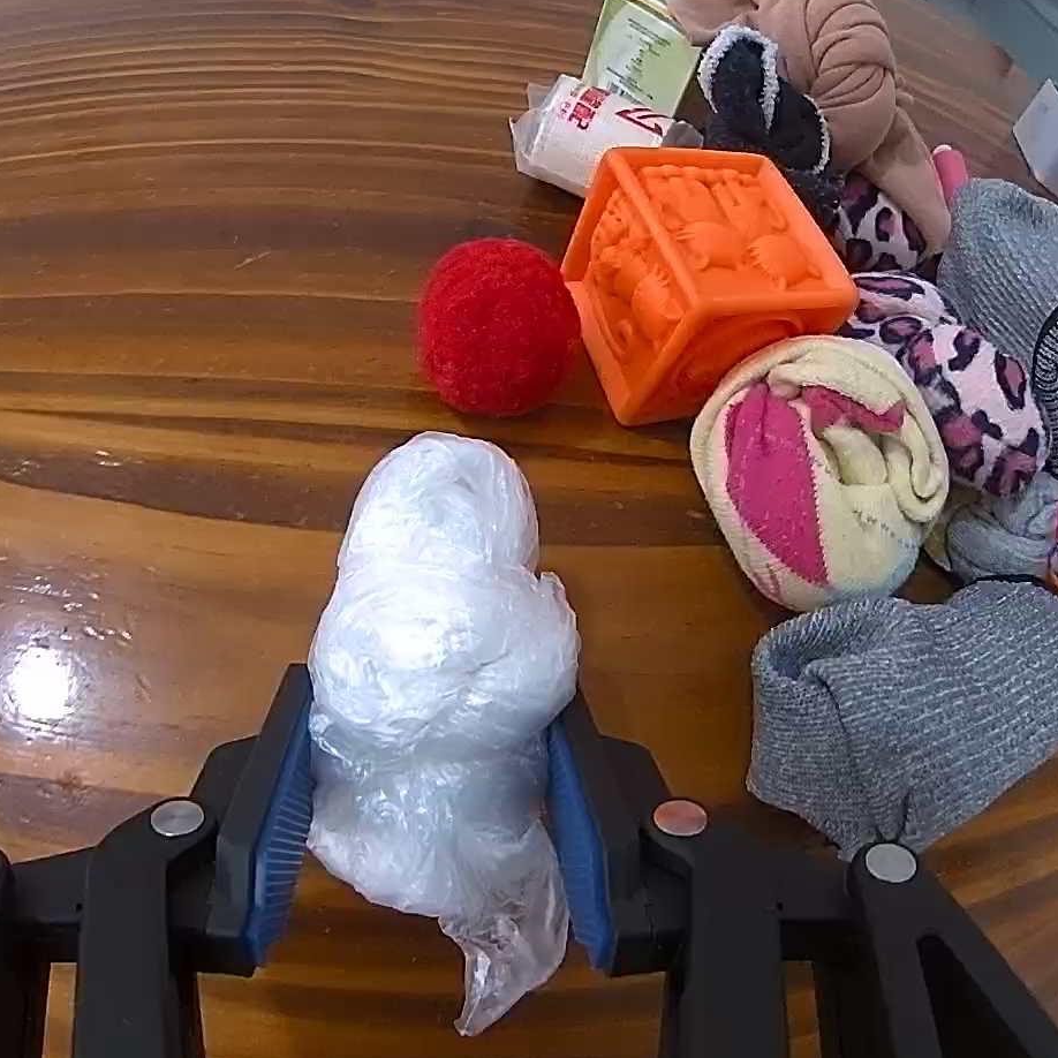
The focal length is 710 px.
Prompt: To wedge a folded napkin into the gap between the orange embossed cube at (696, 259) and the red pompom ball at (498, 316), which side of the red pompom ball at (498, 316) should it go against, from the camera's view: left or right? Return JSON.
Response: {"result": "right"}

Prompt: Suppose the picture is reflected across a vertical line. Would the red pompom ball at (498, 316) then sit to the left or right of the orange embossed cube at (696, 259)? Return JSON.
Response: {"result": "right"}

